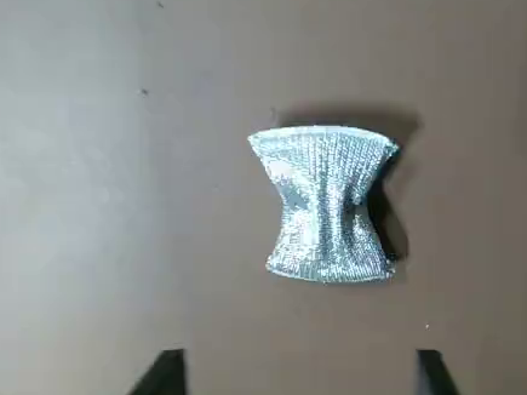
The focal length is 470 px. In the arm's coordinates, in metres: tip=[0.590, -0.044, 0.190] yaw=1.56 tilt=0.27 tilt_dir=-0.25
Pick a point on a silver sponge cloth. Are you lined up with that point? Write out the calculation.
Silver sponge cloth: pixel (325, 204)
Where the gripper would land: (333, 186)
Gap right in the image: about -0.005 m
Gap up in the image: about -0.012 m
Image right, in the arm's axes = (cos(yaw), sin(yaw)) = (cos(1.56), sin(1.56)) = (0.011, 1.000)
Image up, in the arm's axes = (-sin(yaw), cos(yaw)) = (-1.000, 0.011)
Move = gap right * image right + gap up * image up = -0.005 * (0.011, 1.000) + (-0.012) * (-1.000, 0.011) = (0.012, -0.005) m
Goal = tip + move = (0.590, -0.044) + (0.012, -0.005) = (0.602, -0.049) m
Distance to move = sqrt(0.012^2 + (-0.005)^2) = 0.013 m
Lined up (within 0.02 m)? 0.013 < 0.02, so yes
